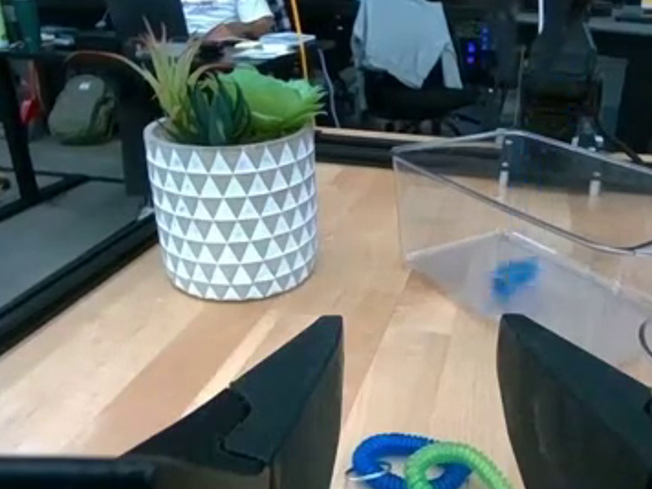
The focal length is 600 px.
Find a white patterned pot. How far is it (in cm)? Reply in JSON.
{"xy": [235, 195], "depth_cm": 42.7}
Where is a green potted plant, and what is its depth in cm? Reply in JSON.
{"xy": [229, 140], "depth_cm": 42.4}
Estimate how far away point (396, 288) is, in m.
0.490
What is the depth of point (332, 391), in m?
0.085
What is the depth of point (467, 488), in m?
0.300
